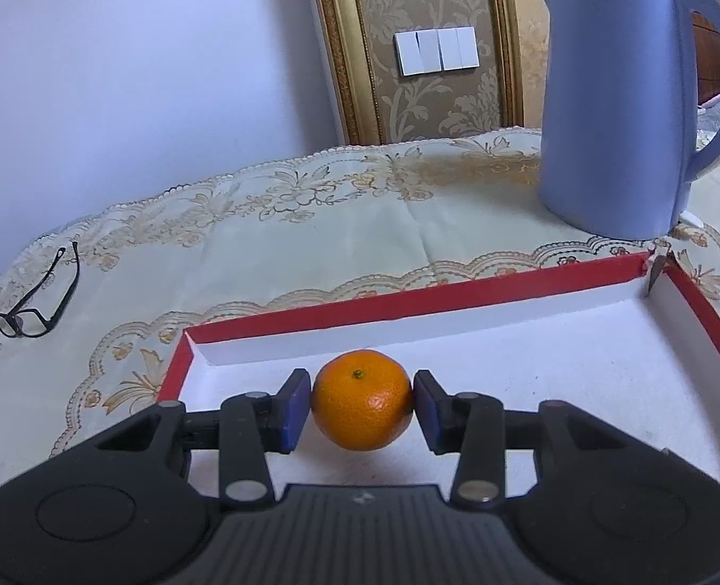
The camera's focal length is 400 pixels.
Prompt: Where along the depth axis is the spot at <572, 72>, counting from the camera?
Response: It's roughly 0.238 metres from the lens.

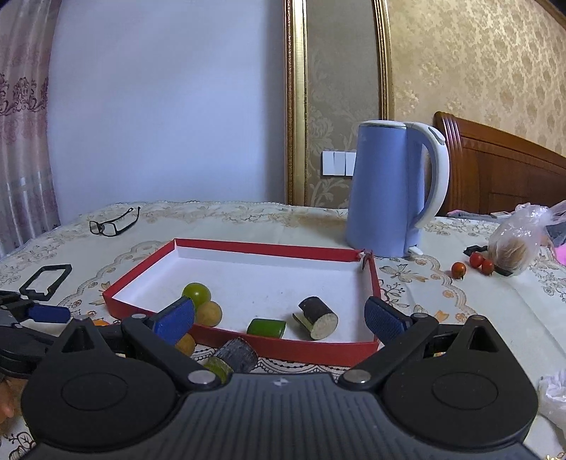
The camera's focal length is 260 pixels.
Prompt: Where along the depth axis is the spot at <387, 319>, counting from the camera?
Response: It's roughly 0.102 metres from the lens.

